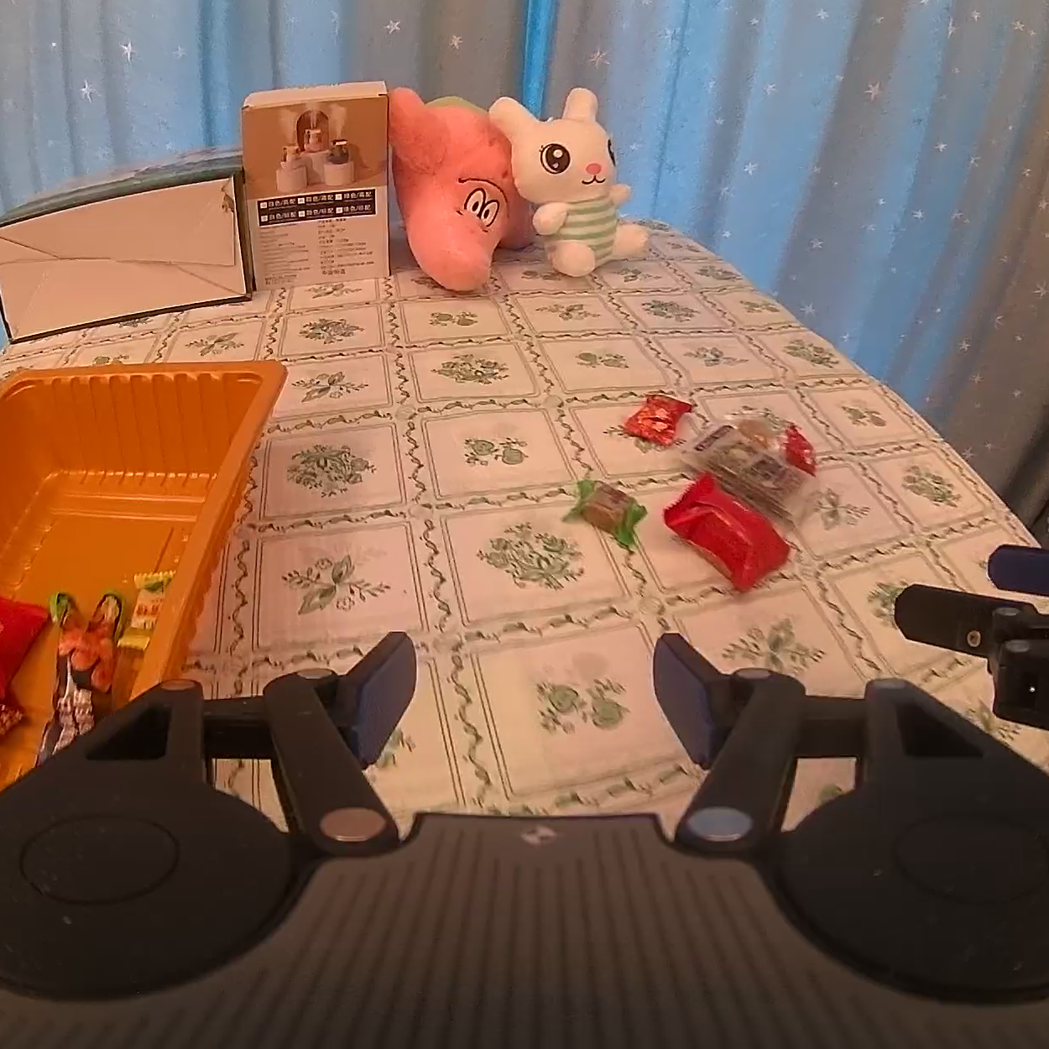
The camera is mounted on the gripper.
Operator: Would the small red candy at (732,535) need a longer hook than the pink plush at (461,206) to pull it in to the camera?
Robot: no
Operator: Counting objects from the left edge of the photo, would the small red candy at (732,535) be counted before the white rabbit plush at (560,157)?
Robot: no
Operator: If the small red candy at (732,535) and the pink plush at (461,206) are sorted by x with reverse=False, which ends up last, the pink plush at (461,206) or the small red candy at (732,535)?
Robot: the small red candy
Operator: Sweeping a ruler's edge top-to-bottom across the picture, which object does it meet first, the small red candy at (732,535) or the pink plush at (461,206)?
Robot: the pink plush
Operator: When a scanner sweeps this picture from top to bottom, does it reach the small red candy at (732,535) later than the white rabbit plush at (560,157)?
Robot: yes
